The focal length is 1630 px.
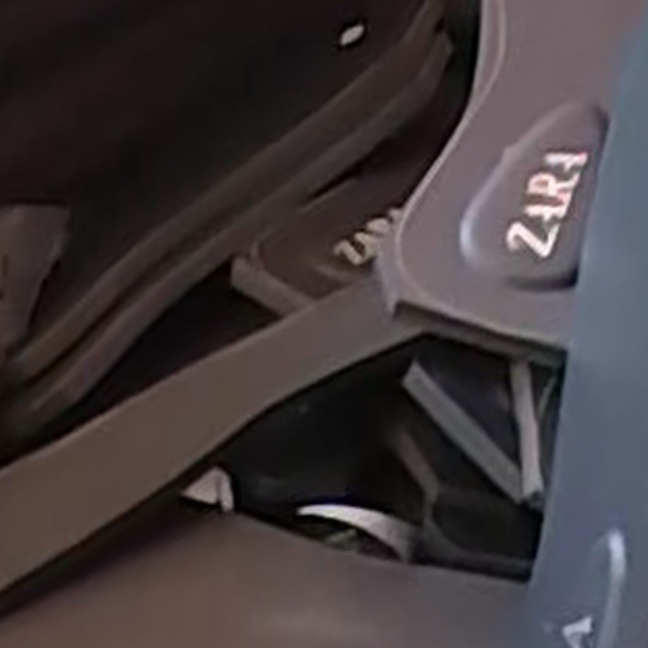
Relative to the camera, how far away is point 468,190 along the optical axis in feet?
1.610

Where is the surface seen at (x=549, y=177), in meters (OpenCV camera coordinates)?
(0.066, -0.043, 0.492)

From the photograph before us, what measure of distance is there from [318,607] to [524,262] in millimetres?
131

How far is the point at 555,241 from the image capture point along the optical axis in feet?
1.560

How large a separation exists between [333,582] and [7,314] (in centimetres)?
17.8

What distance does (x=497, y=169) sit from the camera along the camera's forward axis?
1.628 ft

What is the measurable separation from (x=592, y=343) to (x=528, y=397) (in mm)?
28

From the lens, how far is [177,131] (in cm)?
69.7

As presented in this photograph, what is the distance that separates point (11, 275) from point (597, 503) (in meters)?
0.290

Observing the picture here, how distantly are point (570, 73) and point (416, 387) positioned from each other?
0.109m

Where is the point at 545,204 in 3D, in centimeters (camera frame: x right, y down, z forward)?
(6.4, -3.4, 48.6)

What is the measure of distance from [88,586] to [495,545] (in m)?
0.138

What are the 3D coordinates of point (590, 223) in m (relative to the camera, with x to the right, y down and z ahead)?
(0.074, -0.028, 0.465)

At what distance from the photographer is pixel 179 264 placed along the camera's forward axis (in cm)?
62.5

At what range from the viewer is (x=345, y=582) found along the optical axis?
1.719 ft

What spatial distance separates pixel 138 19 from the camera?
0.685m

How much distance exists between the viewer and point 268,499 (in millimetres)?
554

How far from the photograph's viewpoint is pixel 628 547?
39.5 cm
